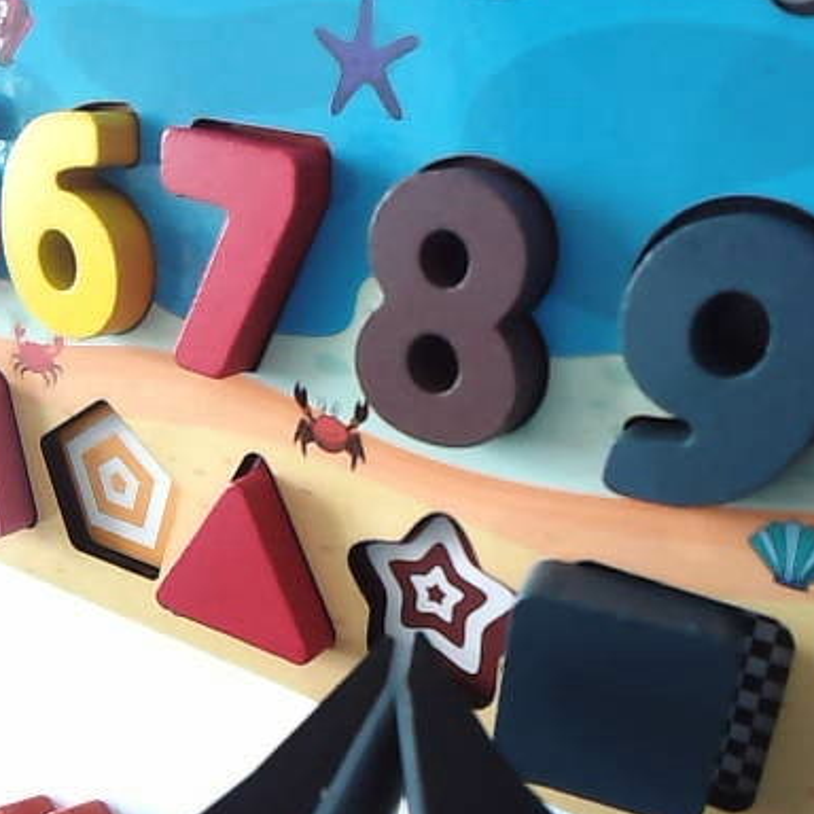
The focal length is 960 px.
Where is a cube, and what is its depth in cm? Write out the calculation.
Pixel: (626, 689)
Edge pixels: (504, 655), (772, 736)
Size in the image = sqrt((772 - 504)^2 + (736 - 655)^2) = 280 px
Physical size: about 4.4 cm
Depth = focal length * physical size / size in the image = 960 * 4.4 / 280 = 15.1 cm
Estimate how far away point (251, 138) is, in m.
0.148
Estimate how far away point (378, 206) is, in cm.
13.7
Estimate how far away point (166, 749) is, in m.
0.207
